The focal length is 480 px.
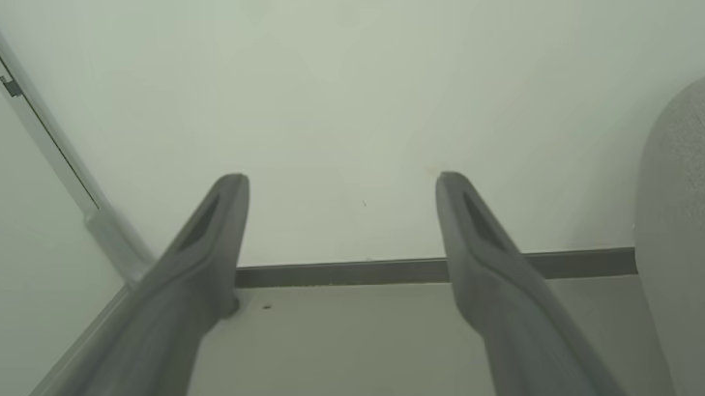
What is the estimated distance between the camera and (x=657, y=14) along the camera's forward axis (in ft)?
1.496

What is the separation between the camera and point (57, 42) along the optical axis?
685 mm

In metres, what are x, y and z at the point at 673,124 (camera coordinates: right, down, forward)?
(0.295, -0.068, 0.410)

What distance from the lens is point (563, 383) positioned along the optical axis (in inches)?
2.43

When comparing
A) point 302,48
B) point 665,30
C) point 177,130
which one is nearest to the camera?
point 665,30

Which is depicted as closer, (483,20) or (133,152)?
(483,20)

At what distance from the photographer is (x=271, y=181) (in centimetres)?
73.2

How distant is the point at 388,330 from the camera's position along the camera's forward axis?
714 mm

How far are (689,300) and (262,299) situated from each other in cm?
66.6

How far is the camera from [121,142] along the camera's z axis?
76.9 centimetres

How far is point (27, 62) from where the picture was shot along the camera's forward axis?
722mm

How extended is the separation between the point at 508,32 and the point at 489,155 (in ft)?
0.529

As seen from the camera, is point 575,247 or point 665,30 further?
point 575,247

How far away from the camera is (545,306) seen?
0.237 ft

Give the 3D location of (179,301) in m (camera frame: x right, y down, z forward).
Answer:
(-0.028, 0.017, 0.077)

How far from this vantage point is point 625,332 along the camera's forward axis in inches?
23.09

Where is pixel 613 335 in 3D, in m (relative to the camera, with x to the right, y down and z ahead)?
(0.334, 0.176, 0.588)

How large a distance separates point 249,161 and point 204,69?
0.500ft

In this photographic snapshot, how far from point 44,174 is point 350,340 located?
57.1 cm

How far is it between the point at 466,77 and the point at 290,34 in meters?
0.226

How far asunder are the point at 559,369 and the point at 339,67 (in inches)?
22.08

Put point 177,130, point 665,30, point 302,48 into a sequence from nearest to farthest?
point 665,30
point 302,48
point 177,130

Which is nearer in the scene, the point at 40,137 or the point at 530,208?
the point at 530,208
